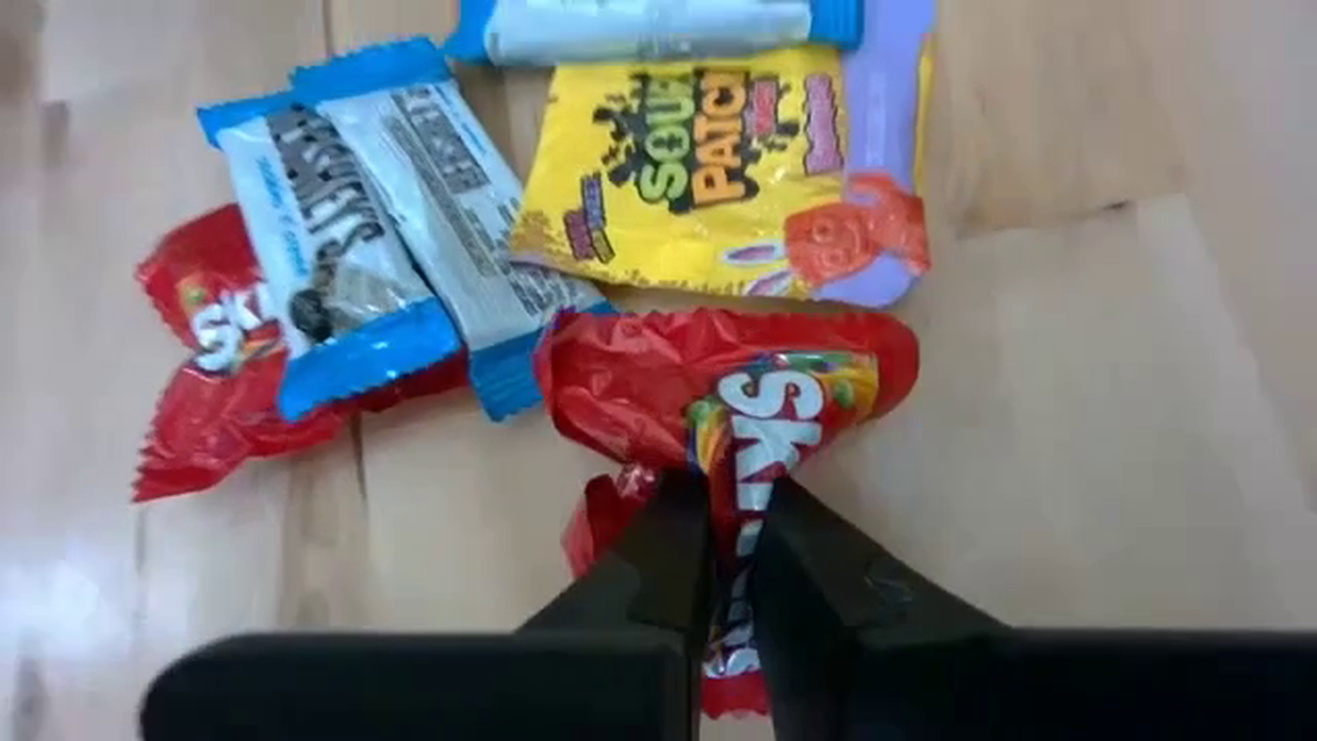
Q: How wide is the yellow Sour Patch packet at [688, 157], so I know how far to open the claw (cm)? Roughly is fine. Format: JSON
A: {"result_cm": 6}
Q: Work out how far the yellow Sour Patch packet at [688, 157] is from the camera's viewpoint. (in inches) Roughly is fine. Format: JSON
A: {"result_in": 5}
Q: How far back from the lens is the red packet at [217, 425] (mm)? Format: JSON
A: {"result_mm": 138}
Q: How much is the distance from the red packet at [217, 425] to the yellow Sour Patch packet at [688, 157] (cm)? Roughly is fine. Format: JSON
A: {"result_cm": 11}
